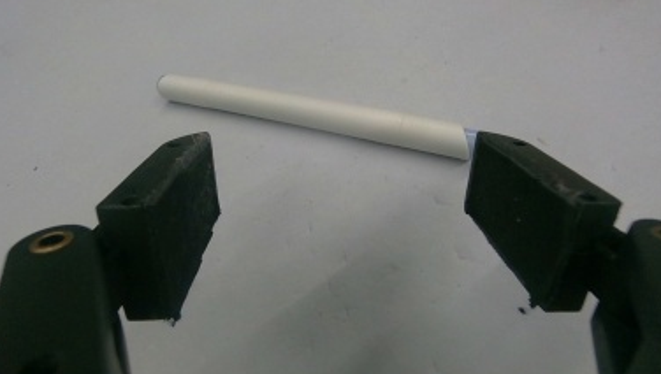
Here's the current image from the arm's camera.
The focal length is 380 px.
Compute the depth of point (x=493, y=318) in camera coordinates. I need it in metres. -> 0.117
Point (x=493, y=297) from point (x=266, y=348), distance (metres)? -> 0.073
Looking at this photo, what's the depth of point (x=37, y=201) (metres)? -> 0.168
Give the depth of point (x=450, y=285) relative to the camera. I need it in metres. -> 0.123
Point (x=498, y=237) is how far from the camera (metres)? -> 0.097
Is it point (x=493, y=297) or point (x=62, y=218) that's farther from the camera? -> point (x=62, y=218)
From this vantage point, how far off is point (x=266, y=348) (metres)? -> 0.122
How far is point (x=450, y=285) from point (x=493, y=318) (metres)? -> 0.015
